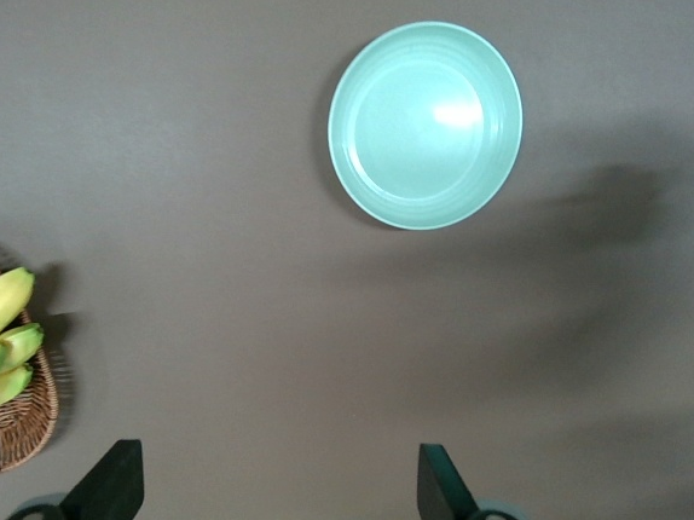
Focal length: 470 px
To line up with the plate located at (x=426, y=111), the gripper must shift right.
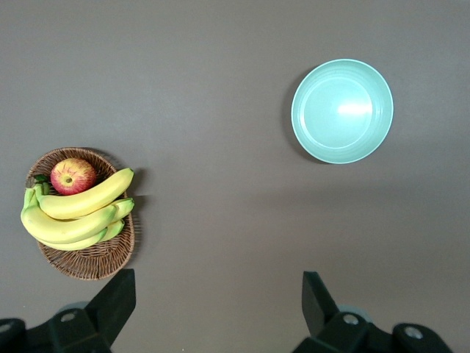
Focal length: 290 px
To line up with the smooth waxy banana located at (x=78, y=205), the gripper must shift left.
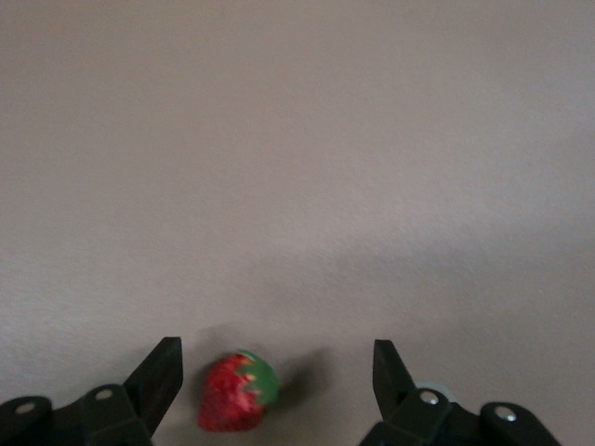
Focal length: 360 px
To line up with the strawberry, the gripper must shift left.
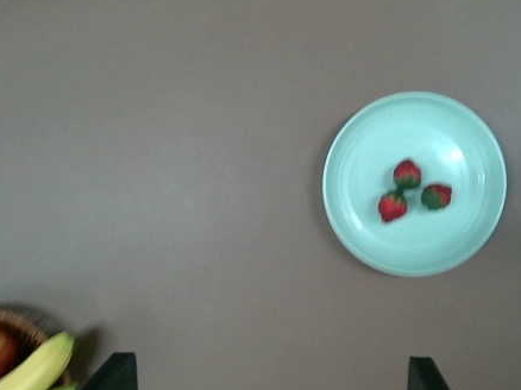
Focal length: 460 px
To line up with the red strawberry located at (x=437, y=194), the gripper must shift right.
